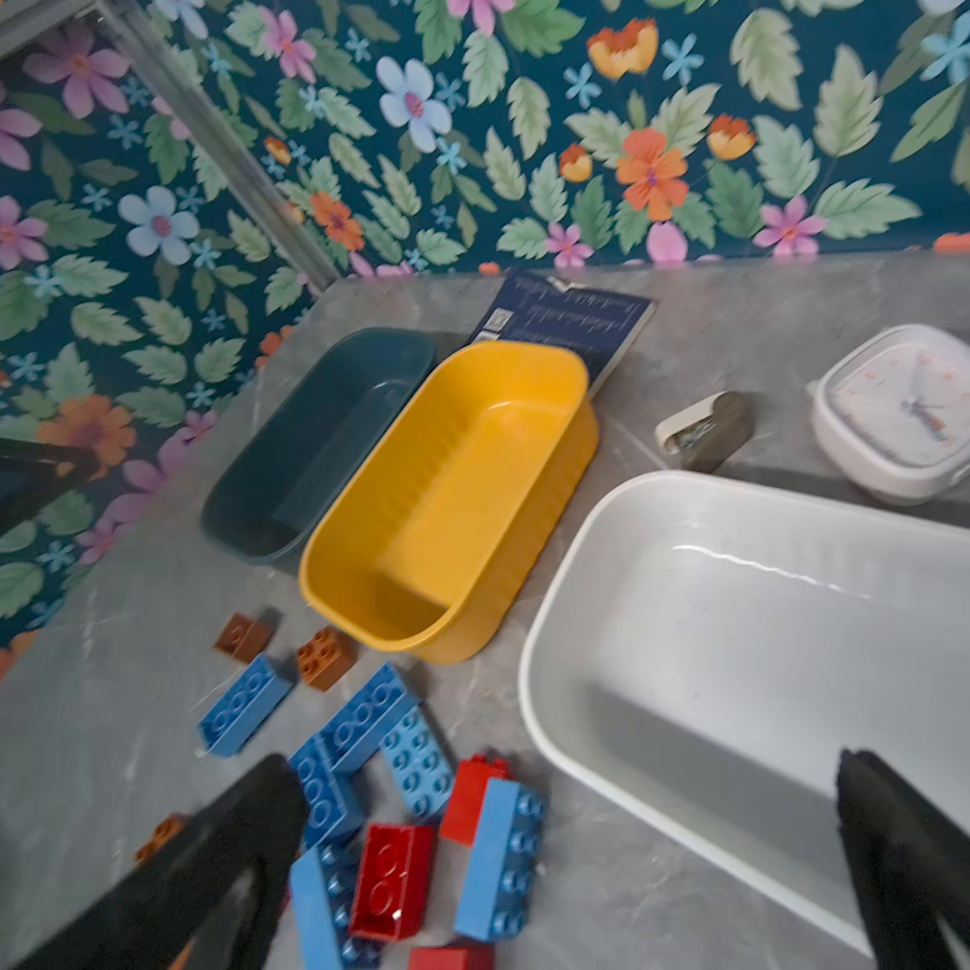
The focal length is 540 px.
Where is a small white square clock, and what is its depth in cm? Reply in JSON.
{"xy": [914, 402], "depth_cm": 32.5}
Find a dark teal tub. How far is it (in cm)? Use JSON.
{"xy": [284, 479], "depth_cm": 55.1}
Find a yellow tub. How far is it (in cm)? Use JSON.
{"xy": [435, 530], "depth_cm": 46.3}
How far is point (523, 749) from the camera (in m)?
0.34
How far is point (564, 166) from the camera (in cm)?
54.8
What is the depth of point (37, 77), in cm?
62.2
